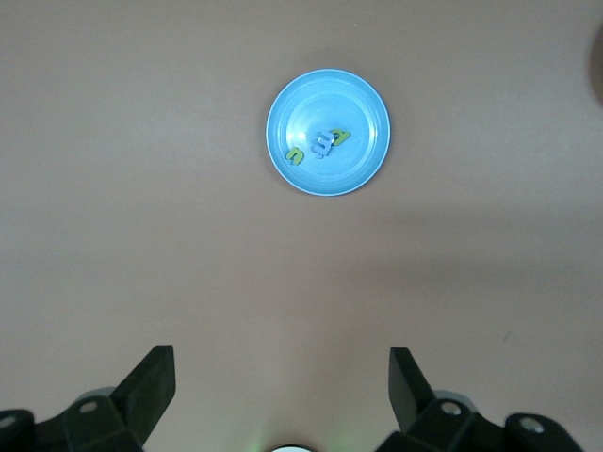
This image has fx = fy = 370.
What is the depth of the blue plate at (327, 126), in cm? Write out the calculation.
Physical size ≈ 20.0 cm
Edges: (328, 69), (328, 195)
Apparent size = 195 − 69 = 126 px
Depth = focal length × physical size ÷ apparent size = 370 × 20.0 ÷ 126 = 58.7 cm
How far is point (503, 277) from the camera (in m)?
0.64
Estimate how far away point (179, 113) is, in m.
0.61
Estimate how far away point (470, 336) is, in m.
0.66
